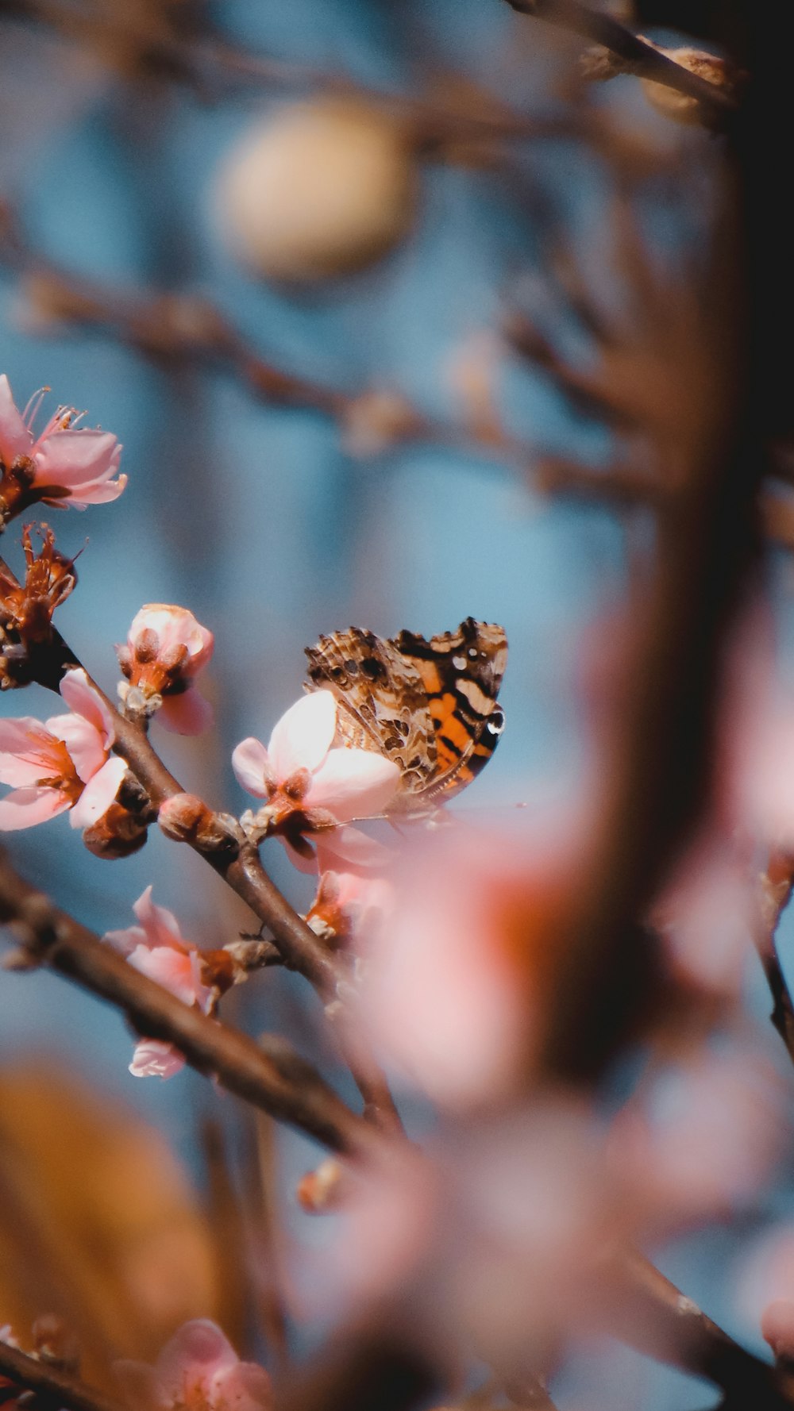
1. Estimate the distance between the camera and the butterfly wing at (460, 698).
(A) 113 millimetres
(B) 232 millimetres
(C) 55 millimetres
B
2. Estimate depth: the pink flower bud at (166, 667).
(A) 300 millimetres
(B) 145 millimetres
(C) 101 millimetres
(D) 208 millimetres
D
3. is the camera less than 400 millimetres away from the butterfly at (417, 703)
(A) Yes
(B) No
A
4. Find out if pixel (90, 717) is farther than 500 millimetres from the camera
(A) Yes
(B) No
B
5. How far into the scene is the pink blossom at (458, 964), counting from the camera?
(A) 159 millimetres
(B) 260 millimetres
A
6. what depth is pixel (18, 605) at
(A) 341 millimetres
(B) 196 millimetres
(C) 113 millimetres
(D) 65 millimetres
B
7. Tell me how far into the scene the out-of-focus pink flower at (483, 1236) sits, measured from the camera.
(A) 34 millimetres
(B) 65 millimetres
(C) 126 millimetres
(D) 17 millimetres
C
